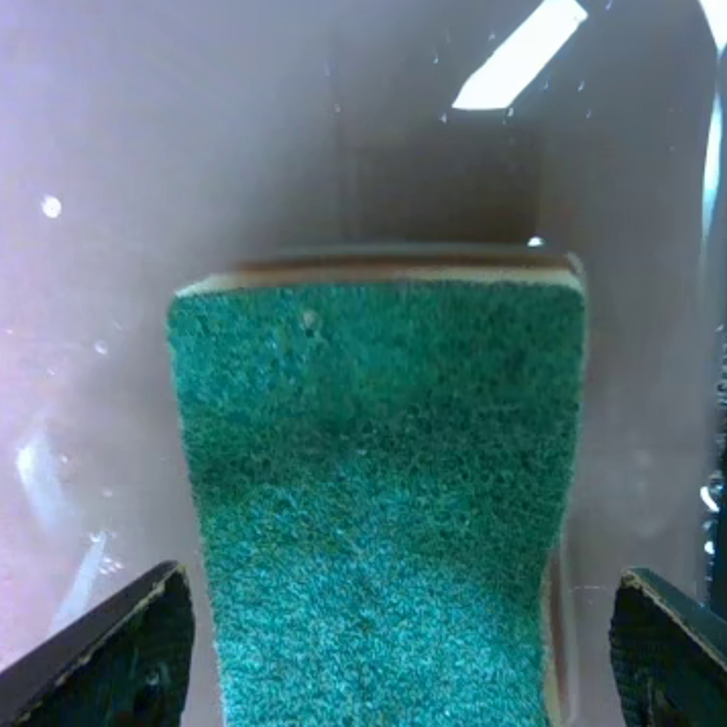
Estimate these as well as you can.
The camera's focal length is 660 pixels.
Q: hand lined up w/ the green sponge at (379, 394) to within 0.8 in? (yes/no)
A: no
